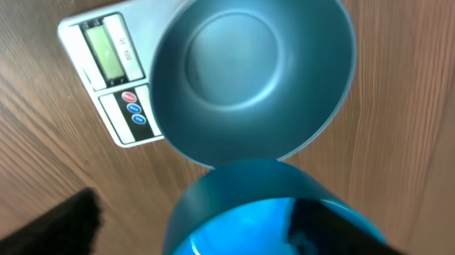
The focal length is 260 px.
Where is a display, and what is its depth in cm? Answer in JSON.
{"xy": [104, 51], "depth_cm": 25.1}
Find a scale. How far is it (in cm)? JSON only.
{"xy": [109, 36], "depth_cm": 24.4}
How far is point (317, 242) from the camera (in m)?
0.078
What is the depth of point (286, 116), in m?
0.267
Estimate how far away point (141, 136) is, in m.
0.306
